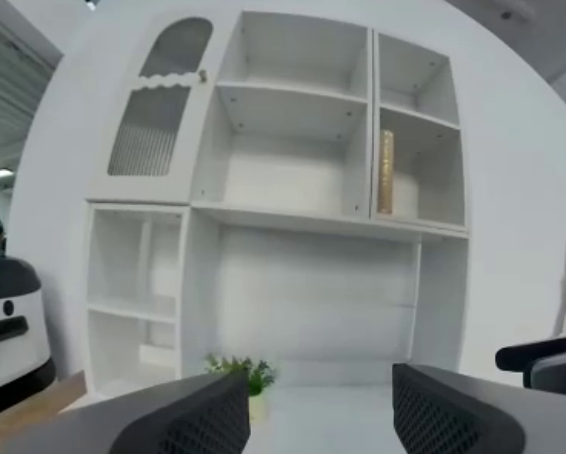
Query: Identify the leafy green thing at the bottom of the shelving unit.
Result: It is a small potted plant.
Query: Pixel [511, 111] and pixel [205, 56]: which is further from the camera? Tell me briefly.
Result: That's pixel [511, 111].
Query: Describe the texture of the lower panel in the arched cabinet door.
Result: Vertical ribbing
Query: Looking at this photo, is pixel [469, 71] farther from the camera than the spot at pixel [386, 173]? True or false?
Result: true
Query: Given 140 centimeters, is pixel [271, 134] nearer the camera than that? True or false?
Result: true
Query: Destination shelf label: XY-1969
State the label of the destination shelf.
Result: XY-1969
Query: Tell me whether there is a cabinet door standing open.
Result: Yes, one is open.
